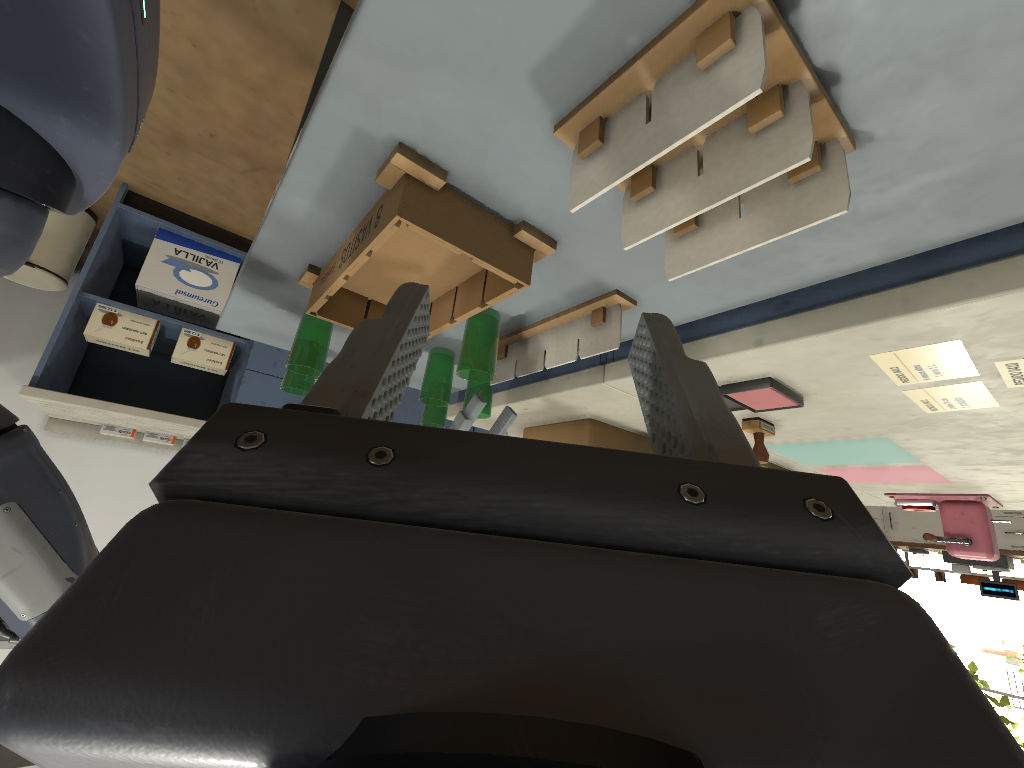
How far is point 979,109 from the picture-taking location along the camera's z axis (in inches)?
11.22

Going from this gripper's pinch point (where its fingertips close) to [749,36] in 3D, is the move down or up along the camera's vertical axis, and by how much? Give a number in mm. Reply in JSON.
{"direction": "up", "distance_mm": 158}

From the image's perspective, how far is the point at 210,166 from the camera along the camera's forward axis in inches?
65.07

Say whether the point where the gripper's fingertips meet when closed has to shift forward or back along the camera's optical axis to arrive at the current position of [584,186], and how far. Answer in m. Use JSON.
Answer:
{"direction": "forward", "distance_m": 0.150}

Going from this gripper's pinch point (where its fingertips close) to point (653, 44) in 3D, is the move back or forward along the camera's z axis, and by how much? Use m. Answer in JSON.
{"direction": "forward", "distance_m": 0.102}

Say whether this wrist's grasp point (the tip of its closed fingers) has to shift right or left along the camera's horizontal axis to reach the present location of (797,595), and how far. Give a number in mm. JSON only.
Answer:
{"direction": "right", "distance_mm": 30}

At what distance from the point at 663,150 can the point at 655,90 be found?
0.052 m

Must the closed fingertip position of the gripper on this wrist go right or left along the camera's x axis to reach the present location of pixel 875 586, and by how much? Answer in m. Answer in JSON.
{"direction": "right", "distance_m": 0.043}

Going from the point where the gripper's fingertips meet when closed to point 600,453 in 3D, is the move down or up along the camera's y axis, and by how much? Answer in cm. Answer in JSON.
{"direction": "down", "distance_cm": 3.4}

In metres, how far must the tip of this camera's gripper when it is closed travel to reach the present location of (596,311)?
0.426

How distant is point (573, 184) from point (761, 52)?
0.129m

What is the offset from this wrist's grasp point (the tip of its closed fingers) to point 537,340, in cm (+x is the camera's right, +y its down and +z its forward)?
(3.0, -4.2, 50.0)

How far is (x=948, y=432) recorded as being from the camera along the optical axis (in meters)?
0.755

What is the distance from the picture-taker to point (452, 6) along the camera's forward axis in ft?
0.862

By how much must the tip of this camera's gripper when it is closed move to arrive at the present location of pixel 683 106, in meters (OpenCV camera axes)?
(0.091, -0.137, 0.095)

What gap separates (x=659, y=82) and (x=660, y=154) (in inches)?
2.22

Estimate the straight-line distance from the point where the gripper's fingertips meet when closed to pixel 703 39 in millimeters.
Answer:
215

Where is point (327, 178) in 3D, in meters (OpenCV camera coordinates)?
(-0.169, -0.189, 0.412)

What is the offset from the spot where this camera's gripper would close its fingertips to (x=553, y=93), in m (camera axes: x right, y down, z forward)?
(0.021, -0.177, 0.145)

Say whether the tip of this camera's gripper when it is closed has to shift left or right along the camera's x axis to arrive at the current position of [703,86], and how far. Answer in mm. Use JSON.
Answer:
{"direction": "right", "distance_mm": 99}
